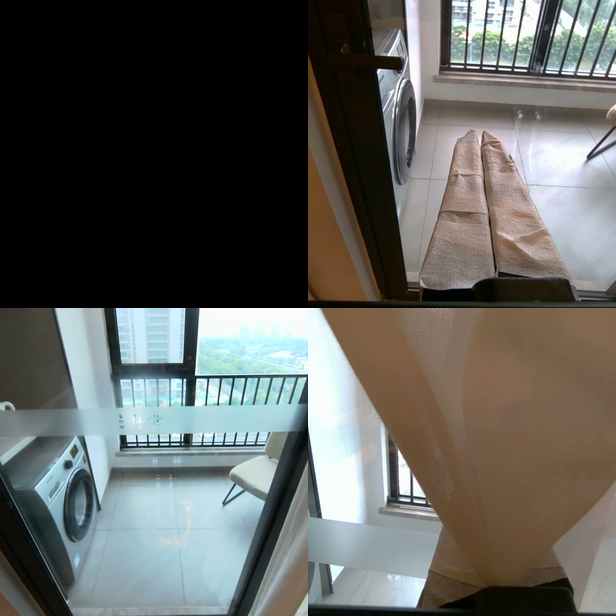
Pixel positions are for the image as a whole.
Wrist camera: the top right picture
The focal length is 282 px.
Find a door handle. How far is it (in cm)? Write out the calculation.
Location: (369, 63)
Opposite edges: (326, 59), (403, 64)
Size in pixels = √((403 − 326)² + (64 − 59)²) = 77 px
Physical size ≈ 12.7 cm
Distance from the camera = focal length × physical size / size in pixels = 282 × 12.7 / 77 = 46.5 cm
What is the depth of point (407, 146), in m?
1.397
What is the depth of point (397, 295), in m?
1.130
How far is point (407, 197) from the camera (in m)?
1.573
